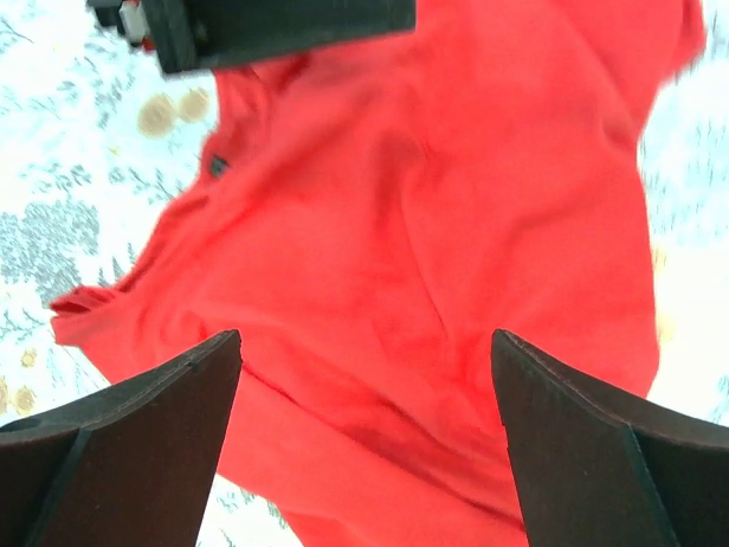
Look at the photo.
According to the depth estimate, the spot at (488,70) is two hundred seventy-nine millimetres from the camera.
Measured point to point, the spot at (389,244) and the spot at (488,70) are one hundred twenty millimetres apart.
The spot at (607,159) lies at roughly two hundred forty millimetres from the camera.
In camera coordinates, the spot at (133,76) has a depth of four hundred thirteen millimetres.
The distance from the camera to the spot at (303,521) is two hundred eighty-six millimetres.
